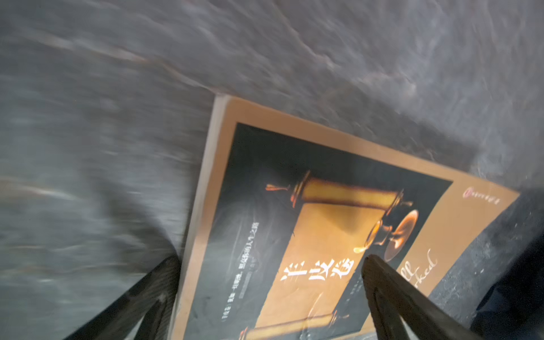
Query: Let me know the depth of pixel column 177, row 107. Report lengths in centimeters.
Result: I'd say 7.2 cm.
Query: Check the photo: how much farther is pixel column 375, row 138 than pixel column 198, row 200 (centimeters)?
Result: By about 2.9 cm.
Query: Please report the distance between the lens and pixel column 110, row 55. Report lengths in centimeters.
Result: Approximately 6.1 cm.
